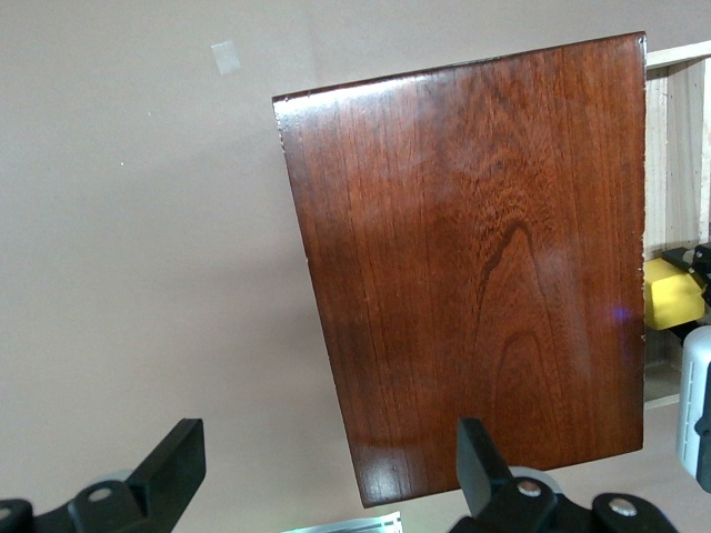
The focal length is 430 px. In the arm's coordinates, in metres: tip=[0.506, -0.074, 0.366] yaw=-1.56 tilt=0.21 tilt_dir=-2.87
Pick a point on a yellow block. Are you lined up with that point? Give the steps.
Yellow block: at (670, 291)
Going straight down, the gripper lands at: (332, 292)
Gap right in the picture ≈ 0.308 m
Gap up in the picture ≈ -0.029 m
Picture right, in the arm's axes = (cos(yaw), sin(yaw)) = (cos(-1.56), sin(-1.56)) = (0.011, -1.000)
Picture up, in the arm's axes = (-sin(yaw), cos(yaw)) = (1.000, 0.011)
Move = gap right × picture right + gap up × picture up = 0.308 × (0.011, -1.000) + (-0.029) × (1.000, 0.011) = (-0.026, -0.308) m
Goal = tip + move = (0.506, -0.074) + (-0.026, -0.308) = (0.480, -0.382) m
Length of the move = √((-0.026)² + (-0.308)²) = 0.309 m
Lined up (within 0.02 m)? 0.309 ≥ 0.02, so no
